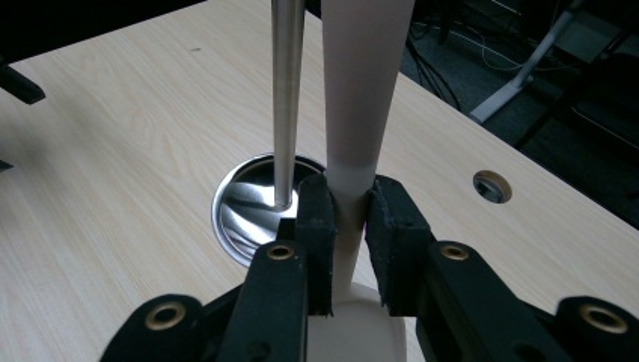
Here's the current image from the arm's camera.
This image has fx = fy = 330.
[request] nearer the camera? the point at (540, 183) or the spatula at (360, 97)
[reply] Looking at the point at (540, 183) and the spatula at (360, 97), what sits nearer the lens is the spatula at (360, 97).
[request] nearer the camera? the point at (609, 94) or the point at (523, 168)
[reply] Looking at the point at (609, 94) and the point at (523, 168), what sits nearer the lens is the point at (523, 168).
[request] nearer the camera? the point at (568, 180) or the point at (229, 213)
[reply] Looking at the point at (568, 180) and the point at (229, 213), what sits nearer the lens is the point at (229, 213).
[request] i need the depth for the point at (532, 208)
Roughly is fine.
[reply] Along the camera's viewing axis, the point at (532, 208) is 39 cm out.
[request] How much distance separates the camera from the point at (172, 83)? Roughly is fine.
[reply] The depth of the point at (172, 83) is 45 cm.
